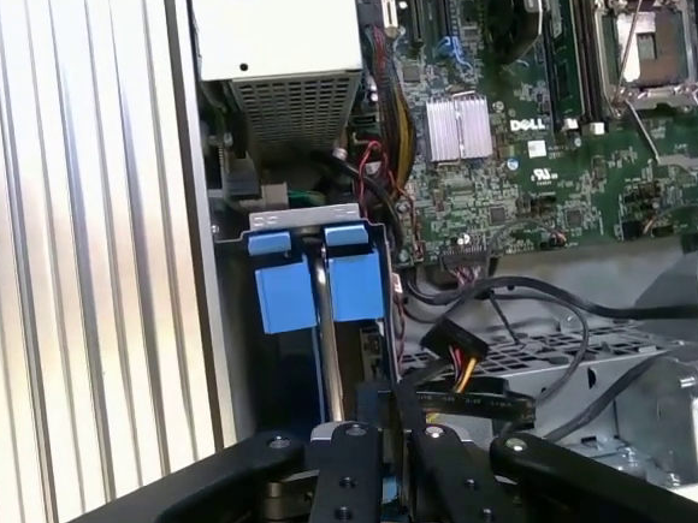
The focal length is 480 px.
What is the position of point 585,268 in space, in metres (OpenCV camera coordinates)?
(0.181, 0.006, 0.362)

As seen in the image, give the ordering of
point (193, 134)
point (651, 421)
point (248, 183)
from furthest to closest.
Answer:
1. point (651, 421)
2. point (248, 183)
3. point (193, 134)

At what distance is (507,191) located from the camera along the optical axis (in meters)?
0.344

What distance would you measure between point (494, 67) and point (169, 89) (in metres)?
0.235

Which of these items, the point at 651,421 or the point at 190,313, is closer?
the point at 651,421

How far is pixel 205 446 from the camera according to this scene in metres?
0.340

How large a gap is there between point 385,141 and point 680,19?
0.271 m

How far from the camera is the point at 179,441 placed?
339mm

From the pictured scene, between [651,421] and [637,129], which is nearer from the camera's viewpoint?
[651,421]

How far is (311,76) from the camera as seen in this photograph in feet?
0.605

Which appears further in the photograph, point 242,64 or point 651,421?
point 651,421

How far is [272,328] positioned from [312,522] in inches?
4.59

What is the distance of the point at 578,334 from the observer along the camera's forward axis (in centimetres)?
34.2

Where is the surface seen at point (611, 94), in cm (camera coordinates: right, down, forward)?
(19.6, -12.5, 35.1)

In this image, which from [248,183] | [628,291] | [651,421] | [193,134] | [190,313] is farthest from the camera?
[628,291]

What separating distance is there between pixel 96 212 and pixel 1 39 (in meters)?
0.134

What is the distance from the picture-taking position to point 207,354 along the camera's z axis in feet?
0.584

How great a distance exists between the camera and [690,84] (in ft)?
1.167

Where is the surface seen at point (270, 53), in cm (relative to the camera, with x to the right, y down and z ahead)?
(-3.0, -8.0, 18.1)

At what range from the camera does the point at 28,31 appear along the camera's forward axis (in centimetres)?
32.7

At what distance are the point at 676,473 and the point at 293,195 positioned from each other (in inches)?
9.00

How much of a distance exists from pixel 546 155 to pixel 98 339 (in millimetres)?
349

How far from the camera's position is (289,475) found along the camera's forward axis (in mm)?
102
